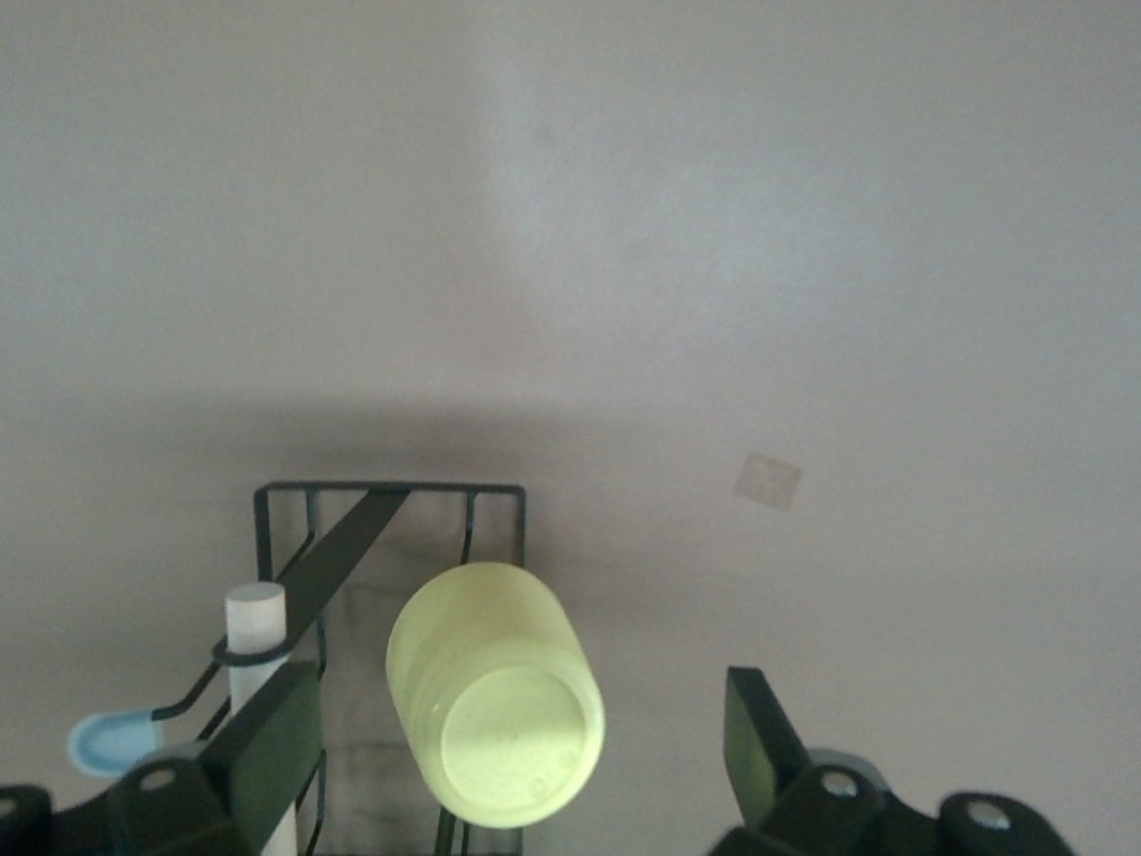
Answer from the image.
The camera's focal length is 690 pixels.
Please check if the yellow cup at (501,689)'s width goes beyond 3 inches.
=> No.
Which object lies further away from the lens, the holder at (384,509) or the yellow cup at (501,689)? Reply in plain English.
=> That's the holder.
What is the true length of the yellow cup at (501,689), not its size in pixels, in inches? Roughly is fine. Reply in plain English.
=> It comes to about 4 inches.
